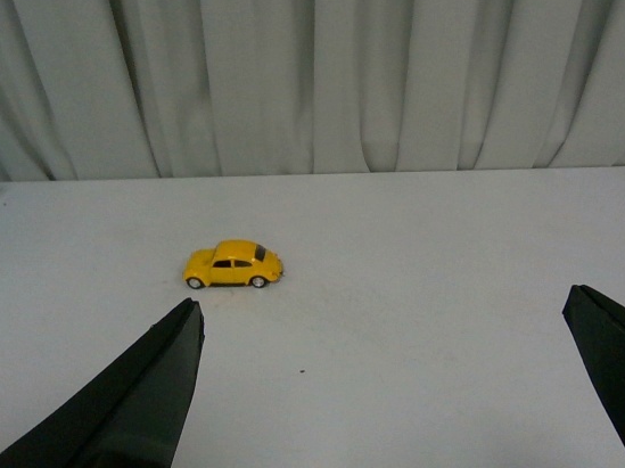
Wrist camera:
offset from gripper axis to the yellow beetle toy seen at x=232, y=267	left by 106 mm and down by 220 mm
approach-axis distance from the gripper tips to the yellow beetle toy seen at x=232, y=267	289 mm
